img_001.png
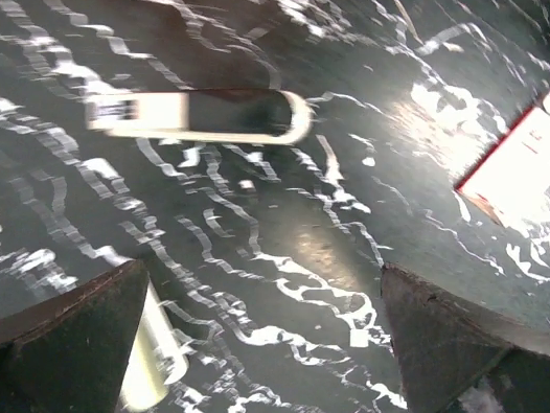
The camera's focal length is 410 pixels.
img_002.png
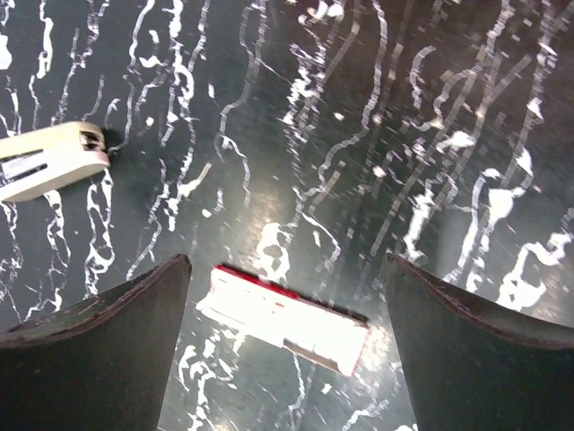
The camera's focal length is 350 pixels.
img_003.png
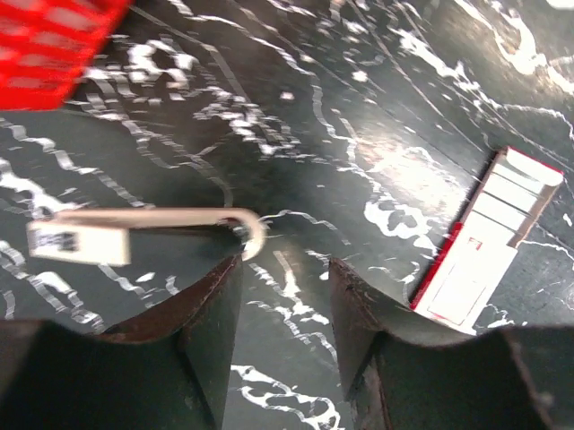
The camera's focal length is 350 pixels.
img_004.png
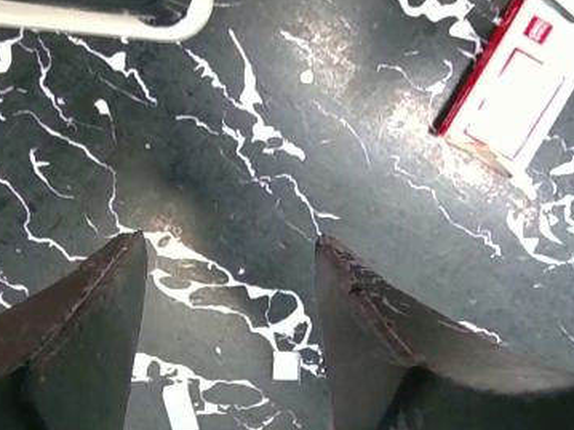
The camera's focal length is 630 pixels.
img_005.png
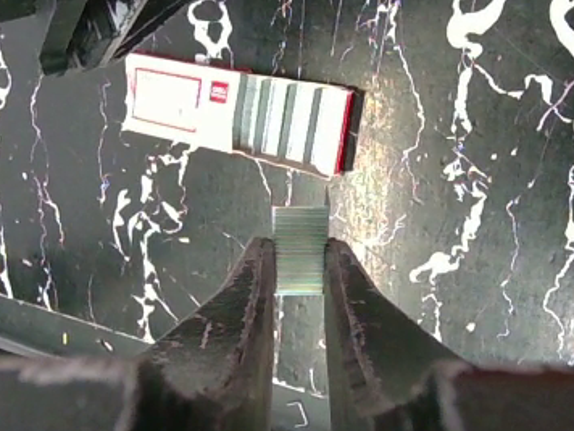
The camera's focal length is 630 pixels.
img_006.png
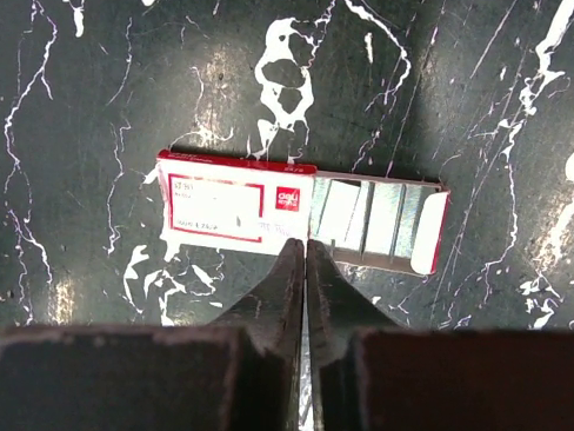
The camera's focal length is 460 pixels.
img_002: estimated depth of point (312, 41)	251mm
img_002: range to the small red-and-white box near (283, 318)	258mm
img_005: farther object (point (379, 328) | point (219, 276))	Point (219, 276)
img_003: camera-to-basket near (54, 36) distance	190mm
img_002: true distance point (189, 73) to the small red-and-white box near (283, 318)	203mm
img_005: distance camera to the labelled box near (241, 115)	296mm
